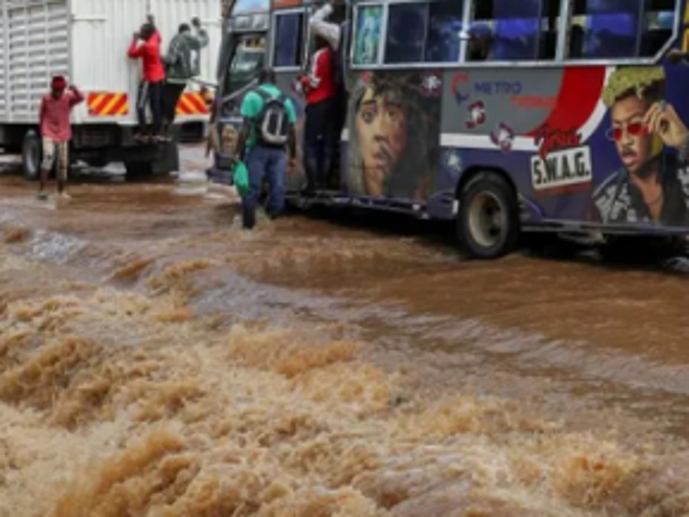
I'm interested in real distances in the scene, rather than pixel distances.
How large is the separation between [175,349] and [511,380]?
8.24ft

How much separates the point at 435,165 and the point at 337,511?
22.3ft

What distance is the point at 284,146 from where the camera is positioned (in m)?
13.3

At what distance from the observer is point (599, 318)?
8834 millimetres

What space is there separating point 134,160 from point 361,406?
1452 cm

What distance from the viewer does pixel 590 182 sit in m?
10.4

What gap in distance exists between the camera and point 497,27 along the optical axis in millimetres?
11236

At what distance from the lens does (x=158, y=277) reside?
10.9 m

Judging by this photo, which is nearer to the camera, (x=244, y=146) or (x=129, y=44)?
(x=244, y=146)

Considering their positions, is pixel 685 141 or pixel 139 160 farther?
pixel 139 160

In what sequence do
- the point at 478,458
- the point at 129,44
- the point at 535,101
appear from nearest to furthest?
1. the point at 478,458
2. the point at 535,101
3. the point at 129,44

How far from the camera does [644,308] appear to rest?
9.13 m

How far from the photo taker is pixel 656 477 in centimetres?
545

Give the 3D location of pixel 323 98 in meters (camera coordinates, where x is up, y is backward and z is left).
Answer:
(1.66, -13.48, 0.22)

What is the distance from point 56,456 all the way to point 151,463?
1120mm

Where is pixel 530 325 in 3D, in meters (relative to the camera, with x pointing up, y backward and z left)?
(-0.44, -8.68, -1.25)

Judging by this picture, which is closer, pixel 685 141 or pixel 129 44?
pixel 685 141

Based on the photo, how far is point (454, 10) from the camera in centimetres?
1170

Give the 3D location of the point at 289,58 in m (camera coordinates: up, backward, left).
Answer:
(2.20, -14.28, 0.60)

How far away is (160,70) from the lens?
20.0 metres

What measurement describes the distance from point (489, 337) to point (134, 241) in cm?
549

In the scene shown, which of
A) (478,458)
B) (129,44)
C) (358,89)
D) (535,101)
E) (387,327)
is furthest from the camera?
(129,44)

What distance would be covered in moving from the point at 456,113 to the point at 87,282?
3.58 metres
